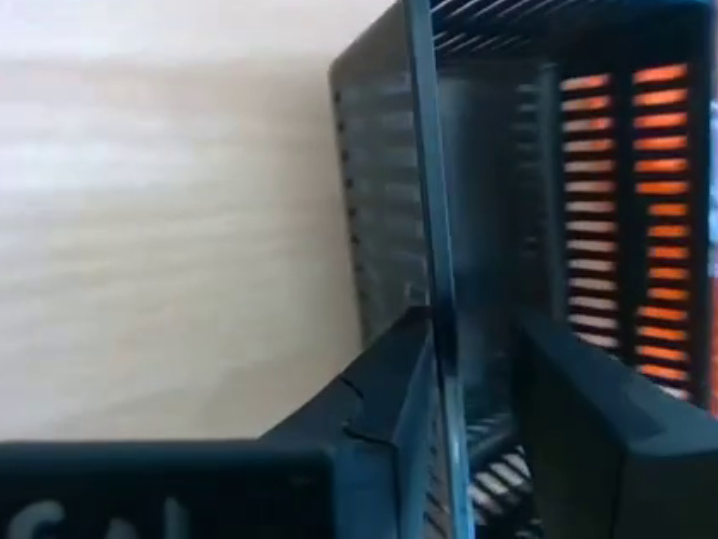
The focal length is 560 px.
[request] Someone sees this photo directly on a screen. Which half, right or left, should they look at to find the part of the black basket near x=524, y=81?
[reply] right
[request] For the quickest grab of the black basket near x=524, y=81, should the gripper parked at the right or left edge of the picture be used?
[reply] right
